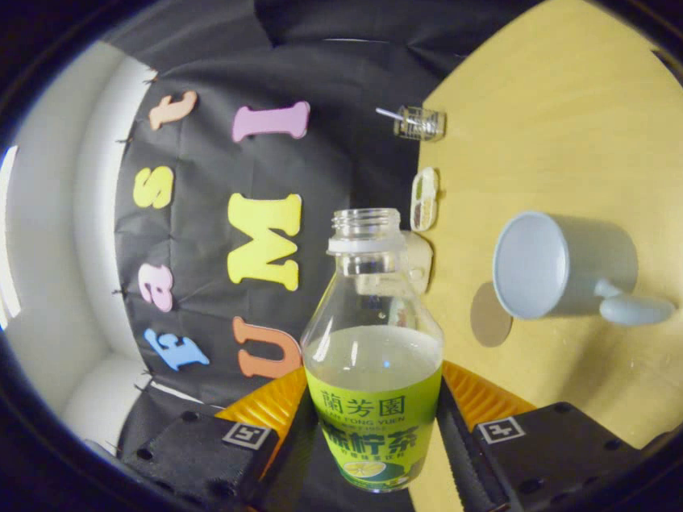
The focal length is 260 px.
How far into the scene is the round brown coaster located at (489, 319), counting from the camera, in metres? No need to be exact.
about 0.33 metres
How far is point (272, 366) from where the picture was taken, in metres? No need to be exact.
about 0.96 metres
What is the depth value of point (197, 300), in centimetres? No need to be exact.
about 94 centimetres
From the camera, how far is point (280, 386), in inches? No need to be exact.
about 4 inches
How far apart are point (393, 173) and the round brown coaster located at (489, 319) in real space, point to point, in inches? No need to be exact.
about 23 inches
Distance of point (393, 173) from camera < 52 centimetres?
no
